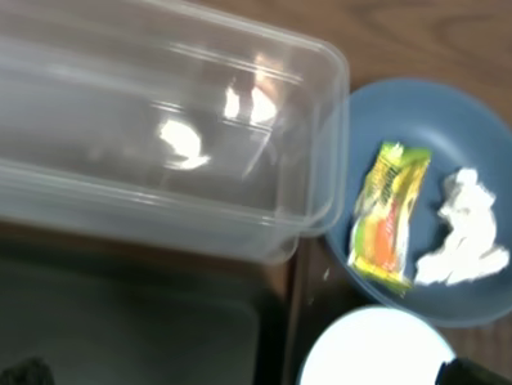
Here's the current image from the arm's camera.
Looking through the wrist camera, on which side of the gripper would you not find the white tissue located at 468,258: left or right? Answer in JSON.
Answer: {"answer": "left"}
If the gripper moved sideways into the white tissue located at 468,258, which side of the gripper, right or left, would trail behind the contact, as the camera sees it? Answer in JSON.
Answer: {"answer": "left"}
